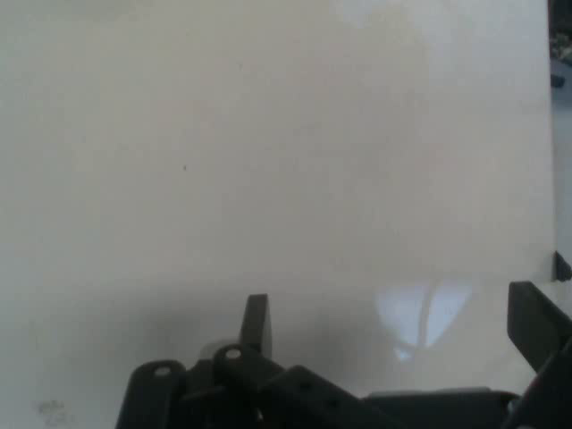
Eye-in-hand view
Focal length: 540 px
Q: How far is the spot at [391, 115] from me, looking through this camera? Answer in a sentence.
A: The z-distance from the camera to the spot at [391, 115] is 29.3 cm.
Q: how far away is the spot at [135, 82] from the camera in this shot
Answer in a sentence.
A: In camera coordinates, the spot at [135, 82] has a depth of 28.9 cm.
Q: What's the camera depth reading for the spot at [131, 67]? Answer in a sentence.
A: The spot at [131, 67] lies at roughly 28.8 cm from the camera.
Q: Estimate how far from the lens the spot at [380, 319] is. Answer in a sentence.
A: The image puts the spot at [380, 319] at a depth of 31.1 cm.
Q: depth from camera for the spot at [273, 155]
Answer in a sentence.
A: The spot at [273, 155] sits 29.6 cm from the camera.
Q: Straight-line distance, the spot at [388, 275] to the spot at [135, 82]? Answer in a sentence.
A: The spot at [388, 275] and the spot at [135, 82] sit about 17.4 cm from each other.
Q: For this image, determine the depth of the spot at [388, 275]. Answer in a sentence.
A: The camera sees the spot at [388, 275] at a depth of 30.7 cm.
